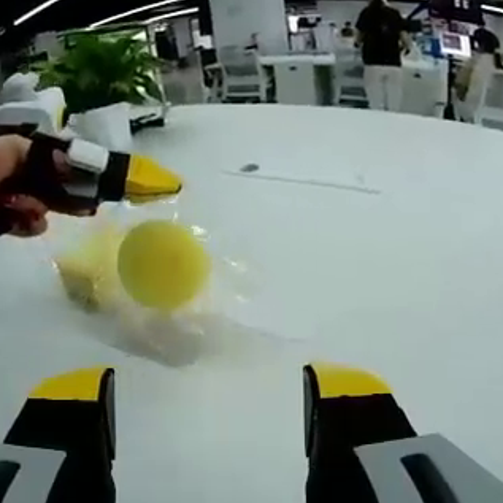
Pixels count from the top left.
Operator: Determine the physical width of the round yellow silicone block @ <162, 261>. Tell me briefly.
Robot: Close to 7.4cm.
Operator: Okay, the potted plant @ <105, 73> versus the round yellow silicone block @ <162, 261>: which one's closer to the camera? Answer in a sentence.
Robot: Pretty sure it's the round yellow silicone block.
